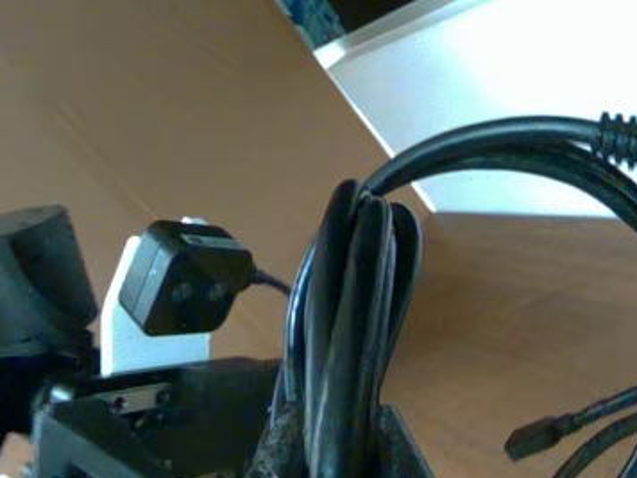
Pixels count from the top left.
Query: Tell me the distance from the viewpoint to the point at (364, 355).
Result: ~76 millimeters.
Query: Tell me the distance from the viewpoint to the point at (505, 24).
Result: ~694 millimeters.
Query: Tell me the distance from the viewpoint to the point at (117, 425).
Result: ~204 millimeters.
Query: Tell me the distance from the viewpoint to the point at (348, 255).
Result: ~89 millimeters.
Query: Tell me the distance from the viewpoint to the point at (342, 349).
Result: ~76 millimeters.
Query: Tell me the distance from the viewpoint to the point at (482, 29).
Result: ~728 millimeters.
